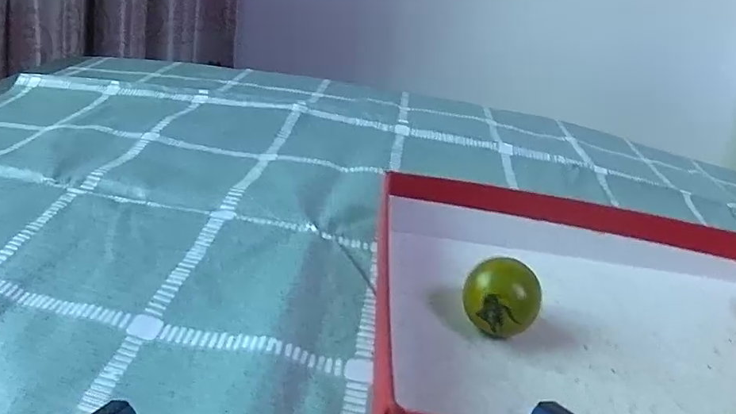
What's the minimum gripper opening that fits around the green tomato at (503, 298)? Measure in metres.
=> 0.036
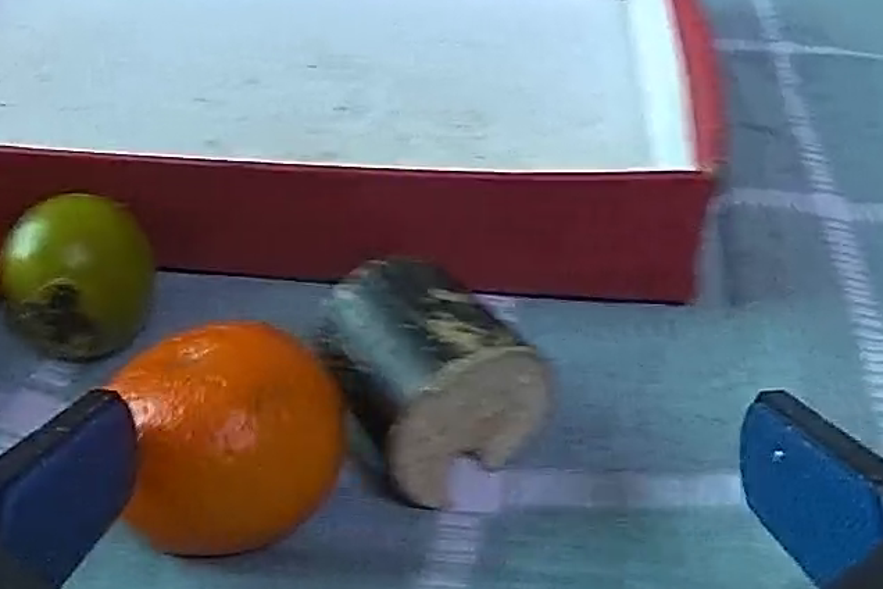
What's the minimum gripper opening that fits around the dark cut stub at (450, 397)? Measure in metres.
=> 0.031
